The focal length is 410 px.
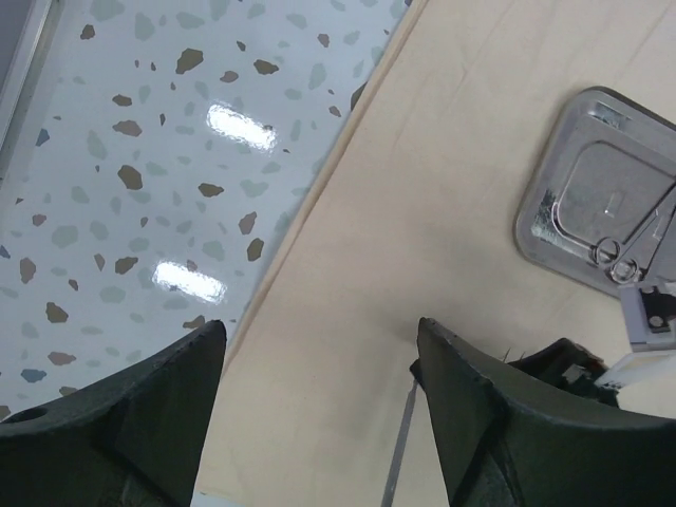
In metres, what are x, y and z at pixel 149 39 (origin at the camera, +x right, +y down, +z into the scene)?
(-0.149, -0.165, 0.310)

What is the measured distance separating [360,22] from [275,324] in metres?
0.260

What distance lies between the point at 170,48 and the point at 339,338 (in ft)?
0.891

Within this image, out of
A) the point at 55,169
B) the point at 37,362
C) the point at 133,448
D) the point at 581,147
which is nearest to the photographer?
the point at 133,448

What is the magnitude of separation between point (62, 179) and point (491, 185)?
352 millimetres

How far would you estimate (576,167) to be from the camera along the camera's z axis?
37.1cm

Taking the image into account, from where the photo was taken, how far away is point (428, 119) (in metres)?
0.347

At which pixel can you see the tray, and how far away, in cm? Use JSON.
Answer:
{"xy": [570, 170], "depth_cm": 37.1}

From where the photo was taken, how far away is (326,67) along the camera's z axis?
330mm

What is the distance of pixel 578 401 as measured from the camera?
3.07 inches

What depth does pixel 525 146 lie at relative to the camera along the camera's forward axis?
1.187 ft

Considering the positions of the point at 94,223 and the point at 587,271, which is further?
the point at 587,271

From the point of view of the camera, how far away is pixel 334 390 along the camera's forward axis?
0.375 metres

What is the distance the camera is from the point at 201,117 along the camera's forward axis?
323 mm

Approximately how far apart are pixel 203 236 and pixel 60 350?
0.496 feet

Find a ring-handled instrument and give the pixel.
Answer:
(623, 259)

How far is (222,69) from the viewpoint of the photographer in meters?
0.320

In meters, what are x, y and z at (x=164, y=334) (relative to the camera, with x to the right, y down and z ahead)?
(-0.153, 0.065, 0.346)

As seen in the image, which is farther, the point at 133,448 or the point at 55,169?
the point at 55,169
